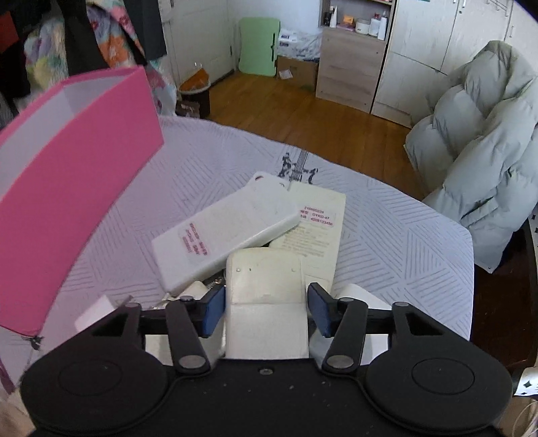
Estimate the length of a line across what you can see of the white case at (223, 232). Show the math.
True size ≈ 12.7 cm
Opposite edges: (159, 270), (289, 194)
Size in pixels = √((289 − 159)² + (270 − 194)²) = 151 px
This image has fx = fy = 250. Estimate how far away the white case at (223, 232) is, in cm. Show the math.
Depth = focal length × true size / size in pixels = 250 × 12.7 / 151 = 21.0 cm
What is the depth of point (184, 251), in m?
0.196
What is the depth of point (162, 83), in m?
0.986
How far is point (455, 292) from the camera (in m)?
0.193
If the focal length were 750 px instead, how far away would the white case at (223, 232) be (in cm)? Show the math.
Depth = focal length × true size / size in pixels = 750 × 12.7 / 151 = 63.1 cm
